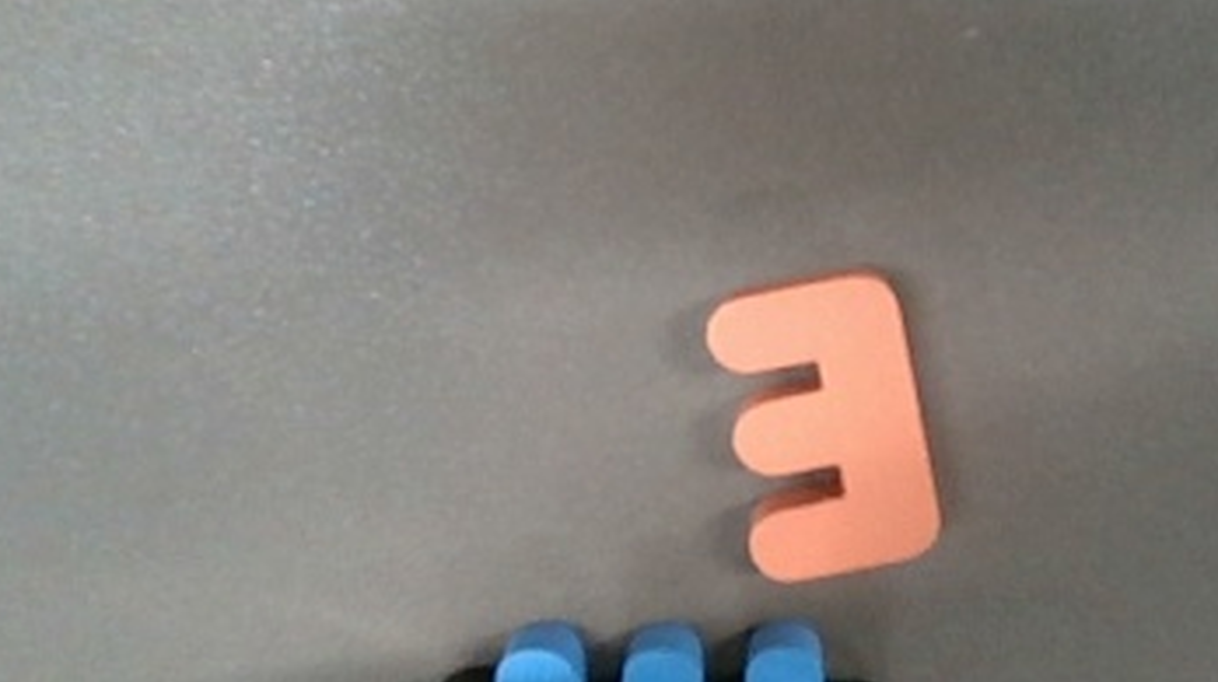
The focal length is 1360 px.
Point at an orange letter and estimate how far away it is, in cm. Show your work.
Location: (855, 424)
Opposite edges: (796, 286), (853, 571)
Apparent size = √((853 - 796)² + (571 - 286)²) = 291 px
Physical size ≈ 3.2 cm
Depth = focal length · physical size / apparent size = 1360 · 3.2 / 291 = 15.0 cm
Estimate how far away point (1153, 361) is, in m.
0.150
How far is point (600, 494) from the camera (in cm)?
15.3
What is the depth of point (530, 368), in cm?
15.0
